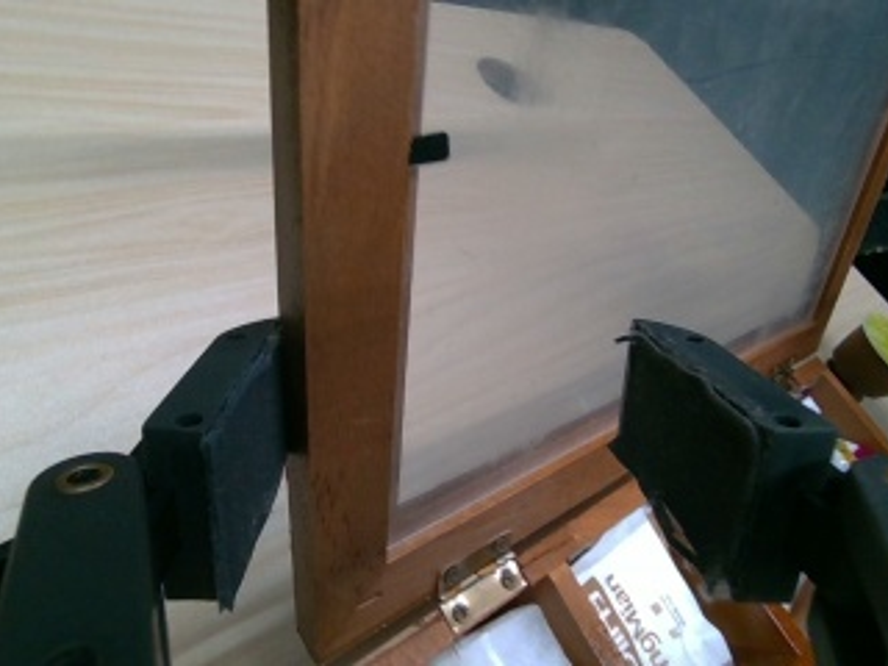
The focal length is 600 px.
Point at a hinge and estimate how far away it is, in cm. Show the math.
Location: (484, 581)
Endpoints: (464, 561), (495, 611)
Apparent size = √((495 − 464)² + (611 − 561)²) = 59 px
Actual size ≈ 1.3 cm
Distance from the camera = focal length × actual size / apparent size = 600 × 1.3 / 59 = 13.2 cm
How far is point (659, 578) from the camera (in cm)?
18.3
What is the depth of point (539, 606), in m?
0.155
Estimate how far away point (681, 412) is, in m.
0.083
